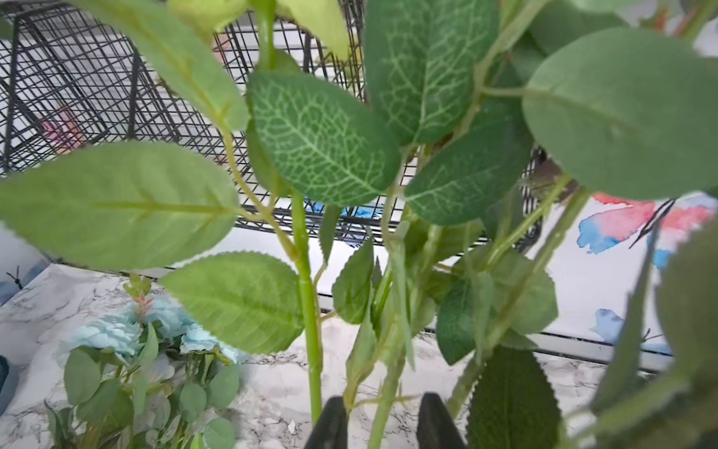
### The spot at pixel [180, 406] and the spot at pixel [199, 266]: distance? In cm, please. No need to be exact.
38 centimeters

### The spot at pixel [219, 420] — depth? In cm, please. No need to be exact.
41 centimeters

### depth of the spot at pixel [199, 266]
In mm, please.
110 millimeters

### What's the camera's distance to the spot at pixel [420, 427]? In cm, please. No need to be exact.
9 centimeters

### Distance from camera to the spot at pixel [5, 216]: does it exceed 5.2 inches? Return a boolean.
false

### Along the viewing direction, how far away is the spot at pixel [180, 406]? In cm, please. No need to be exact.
40 centimeters

